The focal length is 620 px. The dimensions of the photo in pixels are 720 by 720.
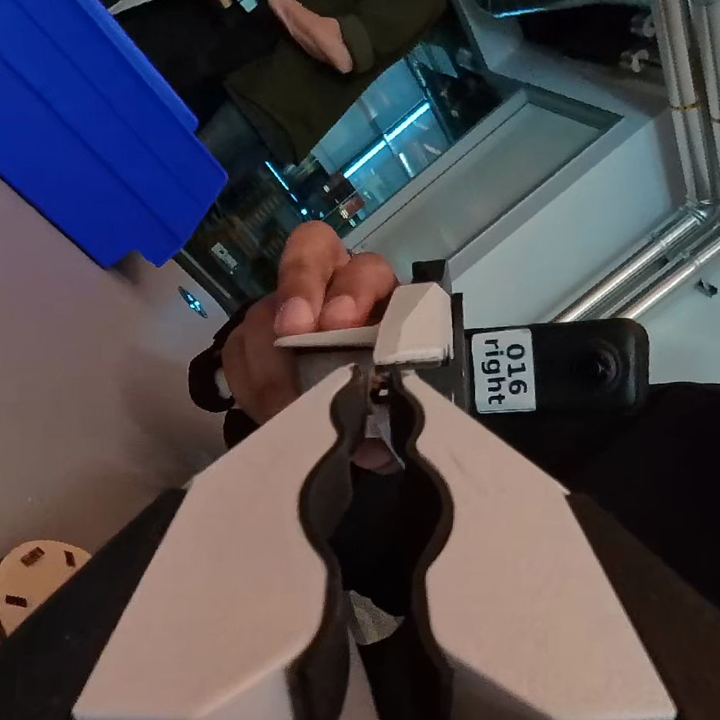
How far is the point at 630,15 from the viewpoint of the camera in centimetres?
345.8

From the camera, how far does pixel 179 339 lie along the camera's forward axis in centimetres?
45.7

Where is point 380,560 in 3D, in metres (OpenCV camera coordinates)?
(0.013, 0.126, 0.369)

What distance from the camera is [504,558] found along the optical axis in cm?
8.0

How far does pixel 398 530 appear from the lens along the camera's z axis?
14.48 inches

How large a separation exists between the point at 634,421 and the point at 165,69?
1981mm

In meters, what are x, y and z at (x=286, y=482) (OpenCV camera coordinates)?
(-0.011, 0.020, 0.096)

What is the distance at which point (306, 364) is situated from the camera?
24.4cm

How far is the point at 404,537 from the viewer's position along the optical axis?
1.197 feet

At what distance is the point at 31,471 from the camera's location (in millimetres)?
212

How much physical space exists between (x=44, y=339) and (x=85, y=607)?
9.51 inches

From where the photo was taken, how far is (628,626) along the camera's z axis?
0.228 ft

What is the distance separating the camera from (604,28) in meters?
3.641

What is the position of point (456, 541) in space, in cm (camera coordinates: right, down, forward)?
(1.4, 2.6, 8.3)
